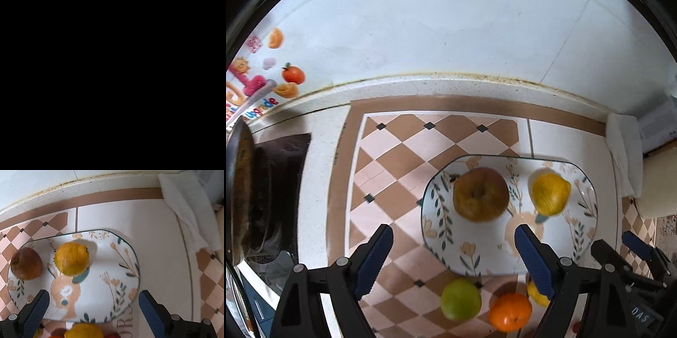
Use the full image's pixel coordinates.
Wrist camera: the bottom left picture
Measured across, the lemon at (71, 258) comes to 0.056 meters.
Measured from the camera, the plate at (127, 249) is 0.202 meters away.
